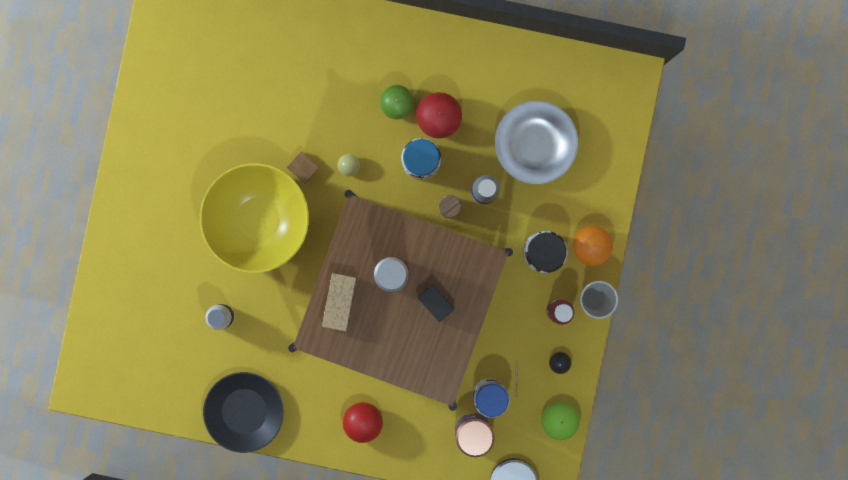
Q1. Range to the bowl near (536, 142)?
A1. Roughly 10.5 ft

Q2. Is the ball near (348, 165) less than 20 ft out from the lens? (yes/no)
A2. Yes

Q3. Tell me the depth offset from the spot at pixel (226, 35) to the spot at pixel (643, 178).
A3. Roughly 2.3 ft

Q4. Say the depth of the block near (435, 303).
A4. Roughly 9.4 ft

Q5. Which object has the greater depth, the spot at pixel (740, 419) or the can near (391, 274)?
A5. The spot at pixel (740, 419)

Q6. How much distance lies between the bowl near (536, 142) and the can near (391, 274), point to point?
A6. Roughly 1.8 ft

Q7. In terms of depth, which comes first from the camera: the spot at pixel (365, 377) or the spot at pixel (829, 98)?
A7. The spot at pixel (365, 377)

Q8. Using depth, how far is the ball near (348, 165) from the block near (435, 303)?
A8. Roughly 1.3 ft

